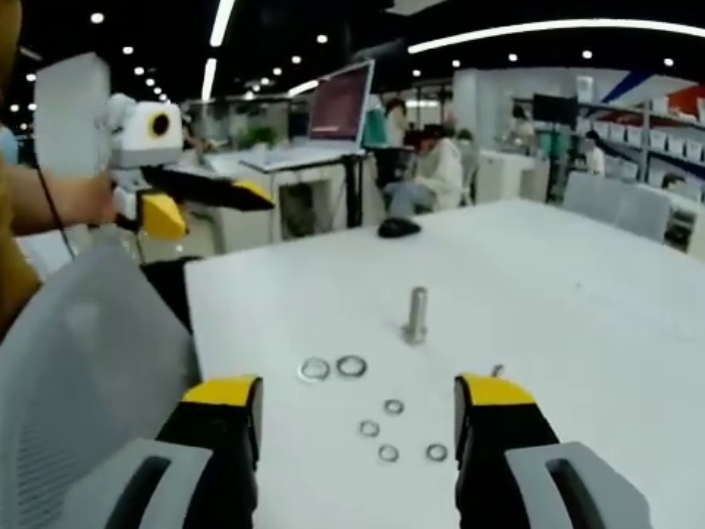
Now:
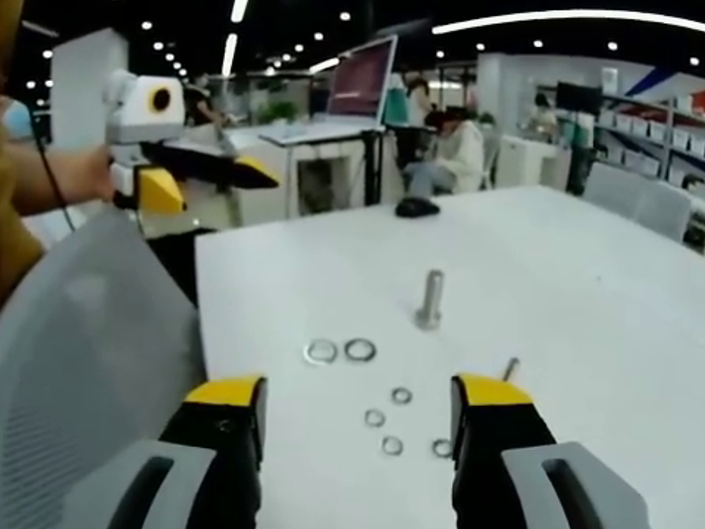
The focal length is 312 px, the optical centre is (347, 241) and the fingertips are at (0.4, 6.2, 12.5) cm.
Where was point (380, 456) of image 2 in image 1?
[377, 463]
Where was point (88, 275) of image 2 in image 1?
[85, 302]
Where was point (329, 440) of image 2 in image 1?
[326, 451]
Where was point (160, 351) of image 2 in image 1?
[156, 375]
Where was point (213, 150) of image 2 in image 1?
[209, 174]
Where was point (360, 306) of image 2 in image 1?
[347, 325]
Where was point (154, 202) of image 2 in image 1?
[157, 226]
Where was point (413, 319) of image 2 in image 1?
[400, 335]
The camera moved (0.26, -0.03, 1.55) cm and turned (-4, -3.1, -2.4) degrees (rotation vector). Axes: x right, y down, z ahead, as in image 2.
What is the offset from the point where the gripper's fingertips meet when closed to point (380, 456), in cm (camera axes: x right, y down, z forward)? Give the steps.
Match in image 1: (377, 463)
Lens distortion: too large to triangulate
Estimated depth ≈ 19.4 cm
Right of the camera ≈ 2.5 cm
Down from the camera ≈ 16.2 cm
From the fingertips = (right, down, depth) − fingertips = (2.5, 16.2, 19.4) − (0.4, 6.2, 12.5) = (2.1, 10.0, 6.9) cm
Would the fingertips close on that exact spot? no
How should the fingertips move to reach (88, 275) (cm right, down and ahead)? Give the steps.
Match in image 1: (85, 302)
Lens distortion: too large to triangulate
Estimated depth ≈ 19.6 cm
Right of the camera ≈ -21.9 cm
Down from the camera ≈ 2.9 cm
From the fingertips = (right, down, depth) − fingertips = (-21.9, 2.9, 19.6) − (0.4, 6.2, 12.5) = (-22.3, -3.3, 7.1) cm
Would the fingertips close on that exact spot? no
